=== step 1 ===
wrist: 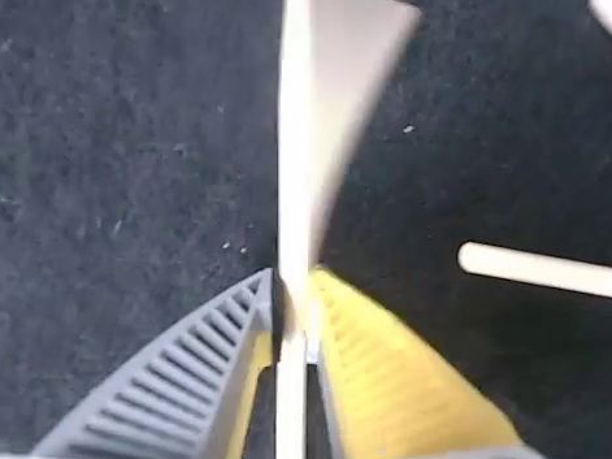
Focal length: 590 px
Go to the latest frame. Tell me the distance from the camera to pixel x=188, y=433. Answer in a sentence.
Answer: Pixel x=188, y=433 is at a depth of 8.7cm.
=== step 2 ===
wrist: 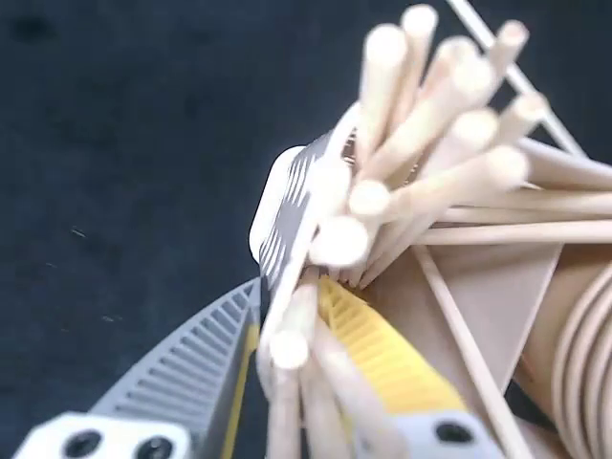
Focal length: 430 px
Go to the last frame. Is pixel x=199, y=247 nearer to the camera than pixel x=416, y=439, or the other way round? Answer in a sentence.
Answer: In the comparison between pixel x=416, y=439 and pixel x=199, y=247, the closer to the camera is pixel x=416, y=439.
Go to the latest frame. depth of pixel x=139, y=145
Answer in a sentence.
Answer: The camera sees pixel x=139, y=145 at a depth of 27.0cm.
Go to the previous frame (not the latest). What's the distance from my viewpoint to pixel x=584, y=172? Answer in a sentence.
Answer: The camera's distance to pixel x=584, y=172 comes out to 11.6cm.
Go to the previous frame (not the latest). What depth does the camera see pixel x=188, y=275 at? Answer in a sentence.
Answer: Pixel x=188, y=275 sits 12.4cm from the camera.
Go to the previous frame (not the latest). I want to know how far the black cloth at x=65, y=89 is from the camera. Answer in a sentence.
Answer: The camera is separated from the black cloth at x=65, y=89 by 11.1cm.
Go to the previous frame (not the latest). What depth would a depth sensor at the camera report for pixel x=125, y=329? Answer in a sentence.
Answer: Pixel x=125, y=329 is at a depth of 12.9cm.
